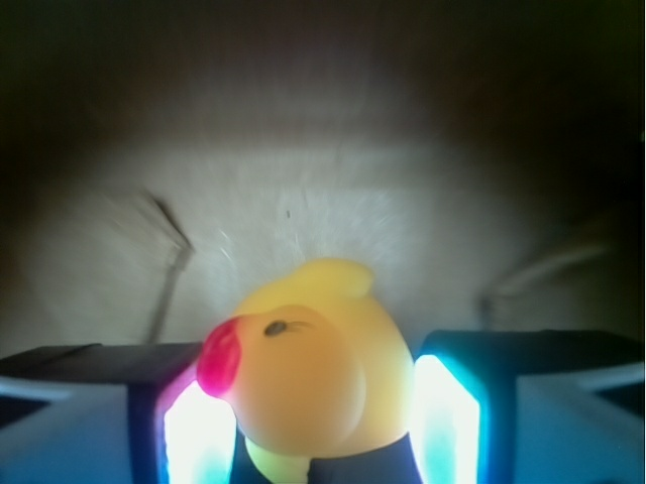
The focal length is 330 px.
(1) What's the distance to the spot at pixel 572,222 from the camera position?
(1) 5.9 centimeters (2) 9.3 centimeters (3) 14.9 centimeters
Solution: 2
(2) How far is the spot at pixel 225,307 from where the picture was taken?
(1) 10.3 centimeters (2) 22.5 centimeters (3) 49.3 centimeters
Solution: 1
(3) Work out how far the spot at pixel 399,112 is from the camera's viewpoint.
(1) 5.6 centimeters (2) 27.6 centimeters (3) 9.5 centimeters (4) 16.2 centimeters
Solution: 3
(4) how about the spot at pixel 563,271, is it farther than 6 centimeters from the camera
(1) Yes (2) No
Solution: 1
(5) Looking at this photo, what's the depth of the spot at pixel 408,41?
(1) 5.7 centimeters (2) 8.3 centimeters
Solution: 2
